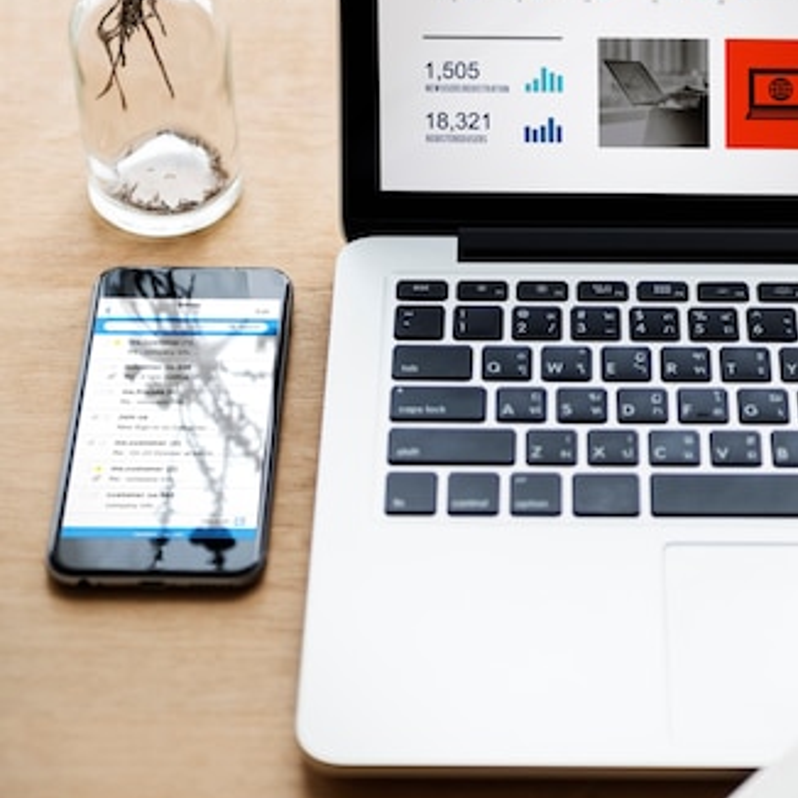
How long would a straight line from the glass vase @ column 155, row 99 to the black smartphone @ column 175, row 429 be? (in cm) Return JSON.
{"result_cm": 13.1}
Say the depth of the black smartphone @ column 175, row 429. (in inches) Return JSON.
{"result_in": 35.5}
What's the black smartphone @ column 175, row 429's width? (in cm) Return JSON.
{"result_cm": 6.6}
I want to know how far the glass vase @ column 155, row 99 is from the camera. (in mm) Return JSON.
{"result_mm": 971}
